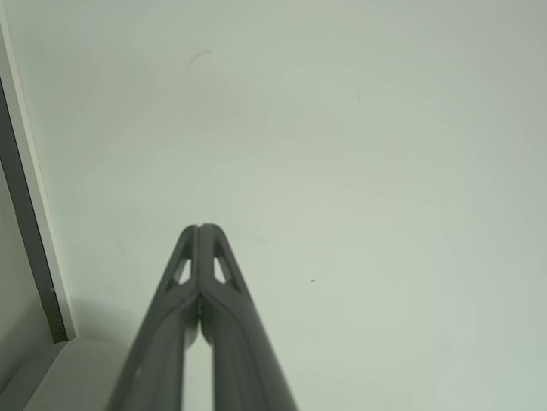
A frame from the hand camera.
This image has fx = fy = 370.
| the spot at pixel <339, 67> distance from viewpoint (meters) | 0.33 |
| the spot at pixel <202, 185> distance from viewpoint (meters) | 0.38 |
| the spot at pixel <504, 116> distance from viewpoint (meters) | 0.34 |
| the spot at pixel <459, 242> distance from viewpoint (meters) | 0.37 |
| the spot at pixel <344, 144> distance from viewpoint (meters) | 0.35 |
| the spot at pixel <468, 311> distance from viewpoint (meters) | 0.40 |
| estimated 3D distance, the spot at pixel <202, 185> to the spot at pixel <468, 311> (meters) | 0.29 |
